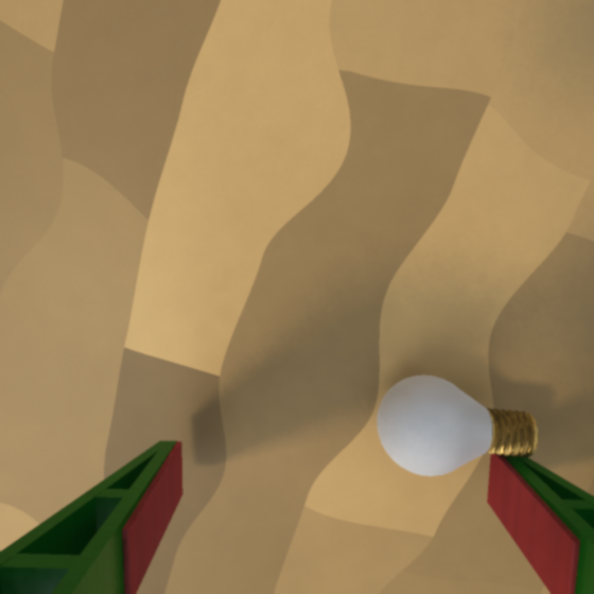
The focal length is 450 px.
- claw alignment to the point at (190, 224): Left by 4.0 centimetres and up by 6.9 centimetres.
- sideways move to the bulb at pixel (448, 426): Right by 2.6 centimetres.
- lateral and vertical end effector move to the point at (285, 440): Left by 1.4 centimetres and up by 0.4 centimetres.
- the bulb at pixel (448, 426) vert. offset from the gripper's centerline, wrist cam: Up by 2.0 centimetres.
